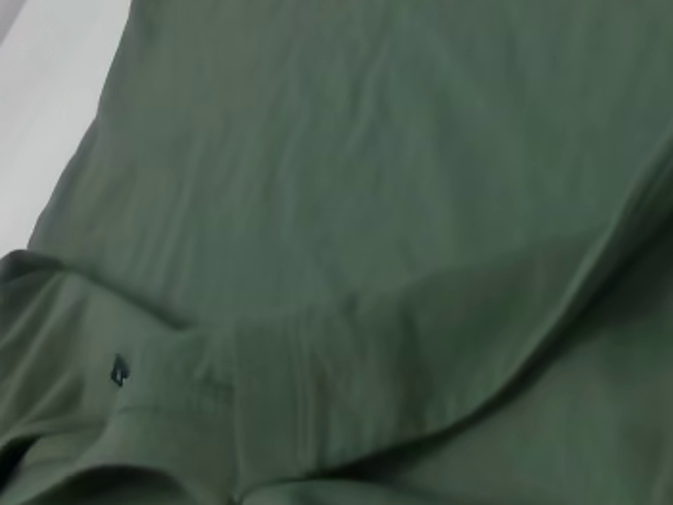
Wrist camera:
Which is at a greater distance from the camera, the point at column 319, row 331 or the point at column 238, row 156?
Farther: the point at column 238, row 156
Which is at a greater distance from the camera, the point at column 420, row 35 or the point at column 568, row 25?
Farther: the point at column 420, row 35
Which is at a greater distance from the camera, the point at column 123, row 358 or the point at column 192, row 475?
Farther: the point at column 123, row 358
